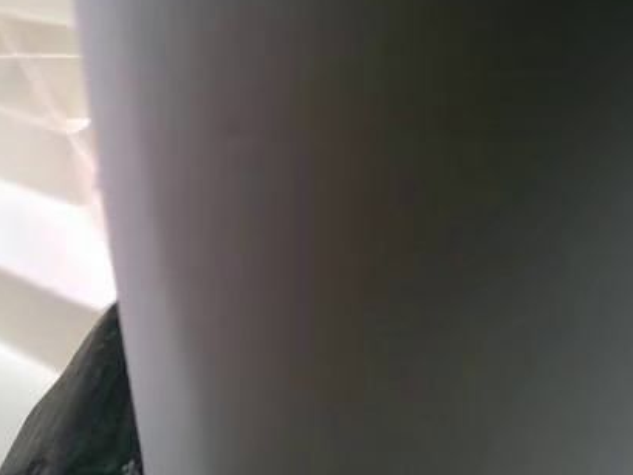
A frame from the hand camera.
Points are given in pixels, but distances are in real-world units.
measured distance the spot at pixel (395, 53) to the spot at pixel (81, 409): 44 mm
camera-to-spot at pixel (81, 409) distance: 60 mm
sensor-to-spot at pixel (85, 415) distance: 59 mm
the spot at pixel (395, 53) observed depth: 44 mm
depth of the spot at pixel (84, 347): 73 mm
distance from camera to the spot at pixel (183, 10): 48 mm
